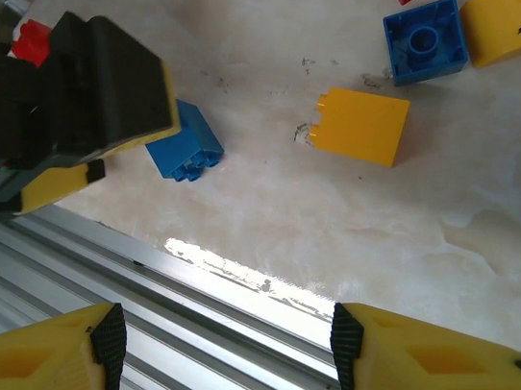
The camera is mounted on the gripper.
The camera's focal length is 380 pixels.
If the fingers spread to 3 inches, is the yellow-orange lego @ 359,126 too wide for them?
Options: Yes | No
No
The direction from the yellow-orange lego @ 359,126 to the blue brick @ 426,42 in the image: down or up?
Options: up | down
up
